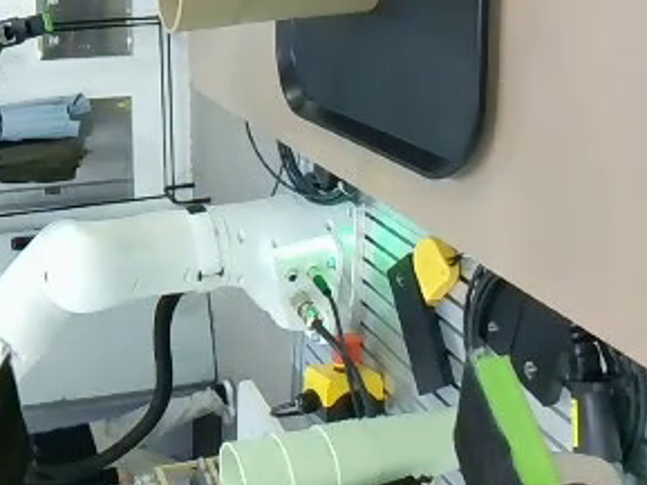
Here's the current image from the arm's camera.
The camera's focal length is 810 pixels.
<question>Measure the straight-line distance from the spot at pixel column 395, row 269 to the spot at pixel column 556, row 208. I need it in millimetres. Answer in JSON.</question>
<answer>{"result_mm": 470}</answer>
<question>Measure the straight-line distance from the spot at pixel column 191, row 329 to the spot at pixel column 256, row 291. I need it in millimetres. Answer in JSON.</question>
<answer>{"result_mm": 3812}</answer>
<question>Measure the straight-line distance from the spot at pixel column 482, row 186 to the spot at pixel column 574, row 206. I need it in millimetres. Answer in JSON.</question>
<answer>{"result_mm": 88}</answer>
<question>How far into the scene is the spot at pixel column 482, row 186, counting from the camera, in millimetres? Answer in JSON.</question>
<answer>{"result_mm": 504}</answer>
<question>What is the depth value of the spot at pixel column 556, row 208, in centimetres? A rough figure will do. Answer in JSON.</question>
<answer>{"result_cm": 44}</answer>
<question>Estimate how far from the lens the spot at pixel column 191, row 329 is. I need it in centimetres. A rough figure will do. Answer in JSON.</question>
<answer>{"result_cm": 477}</answer>
